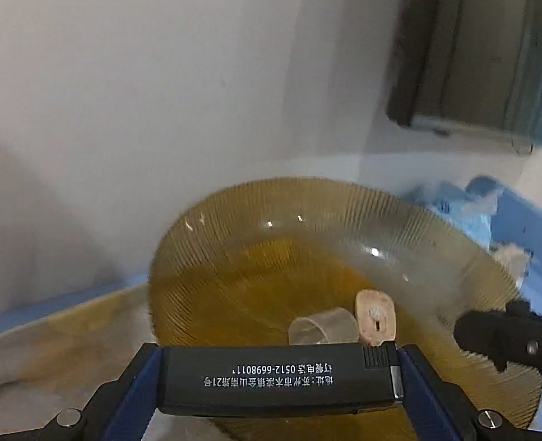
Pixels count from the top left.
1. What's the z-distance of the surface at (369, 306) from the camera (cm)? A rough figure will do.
27
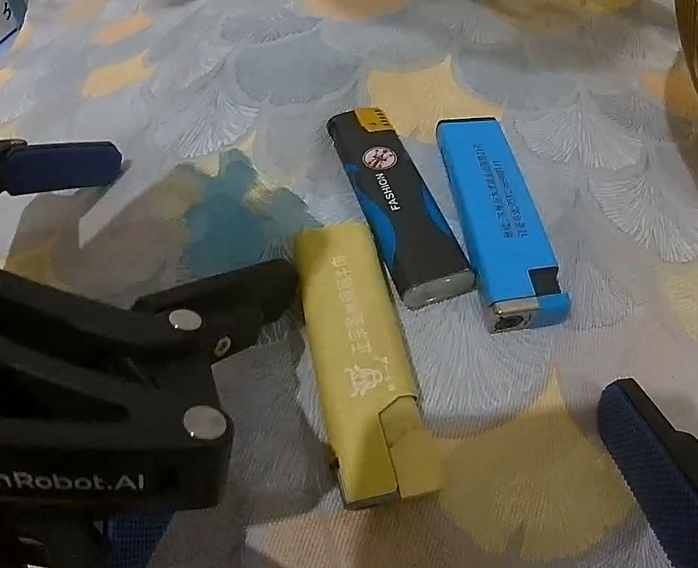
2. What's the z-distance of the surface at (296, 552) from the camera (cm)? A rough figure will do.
10
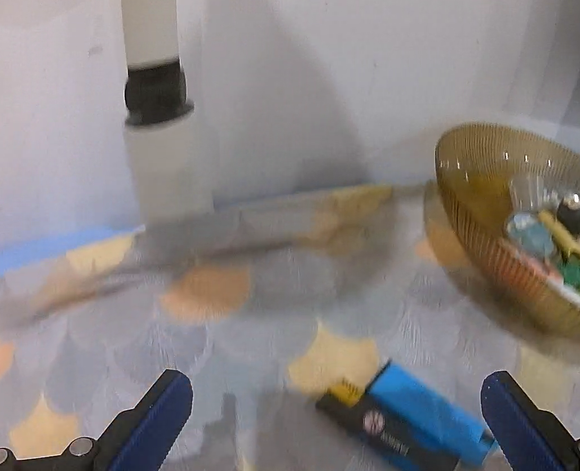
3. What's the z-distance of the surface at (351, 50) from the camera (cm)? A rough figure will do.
25
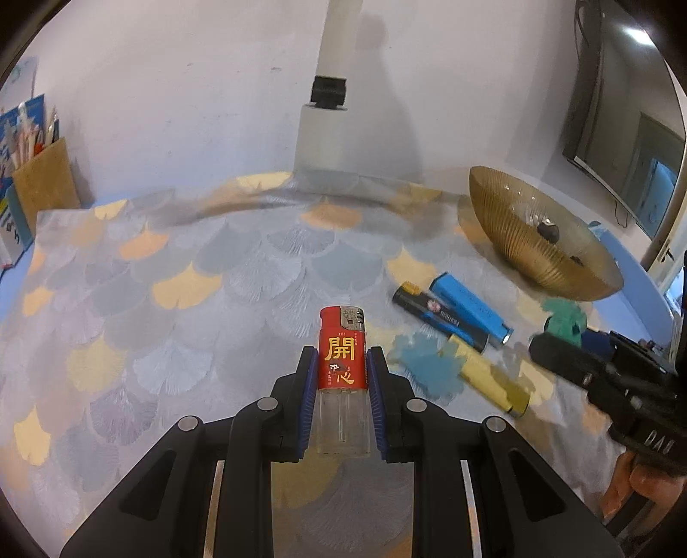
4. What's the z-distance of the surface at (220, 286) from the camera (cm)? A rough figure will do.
18
